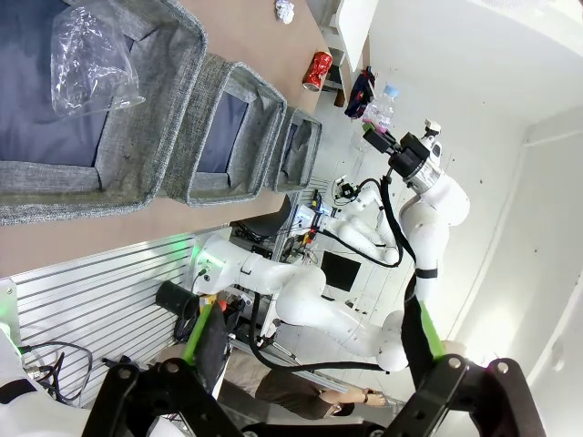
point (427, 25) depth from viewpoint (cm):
214
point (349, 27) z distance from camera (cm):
121
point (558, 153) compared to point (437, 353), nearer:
point (437, 353)
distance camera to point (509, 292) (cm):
259
